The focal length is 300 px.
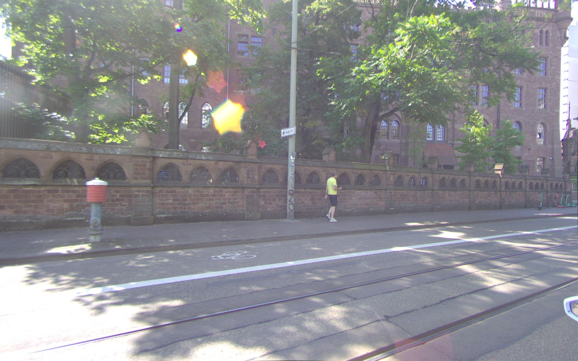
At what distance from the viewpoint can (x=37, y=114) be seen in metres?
8.96

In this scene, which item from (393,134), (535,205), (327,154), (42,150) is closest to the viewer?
(42,150)

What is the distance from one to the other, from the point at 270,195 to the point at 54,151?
641 cm

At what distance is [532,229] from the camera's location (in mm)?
10241

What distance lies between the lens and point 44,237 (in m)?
6.68

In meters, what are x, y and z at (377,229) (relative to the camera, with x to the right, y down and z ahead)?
(2.87, 1.50, 9.81)

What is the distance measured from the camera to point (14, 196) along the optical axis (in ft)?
24.1

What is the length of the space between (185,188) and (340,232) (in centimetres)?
507

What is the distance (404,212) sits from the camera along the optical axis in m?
13.9

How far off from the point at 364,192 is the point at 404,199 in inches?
110

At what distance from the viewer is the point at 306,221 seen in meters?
10.3

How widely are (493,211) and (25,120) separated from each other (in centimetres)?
2053

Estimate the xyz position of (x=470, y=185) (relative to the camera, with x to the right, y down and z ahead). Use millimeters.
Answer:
(10826, 163, 17855)

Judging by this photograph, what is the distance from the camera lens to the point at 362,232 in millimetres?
9009

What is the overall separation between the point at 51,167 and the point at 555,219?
1955 cm

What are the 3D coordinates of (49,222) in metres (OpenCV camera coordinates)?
(-6.27, 0.99, 7.68)

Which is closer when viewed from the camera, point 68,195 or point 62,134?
point 68,195

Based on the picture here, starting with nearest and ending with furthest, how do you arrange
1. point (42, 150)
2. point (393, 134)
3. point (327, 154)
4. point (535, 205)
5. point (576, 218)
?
point (42, 150), point (327, 154), point (576, 218), point (535, 205), point (393, 134)

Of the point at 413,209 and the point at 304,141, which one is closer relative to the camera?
the point at 413,209

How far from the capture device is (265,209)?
10.8 meters

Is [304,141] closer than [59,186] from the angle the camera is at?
No

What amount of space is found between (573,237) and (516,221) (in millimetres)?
4088

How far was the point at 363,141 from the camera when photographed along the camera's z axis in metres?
15.9
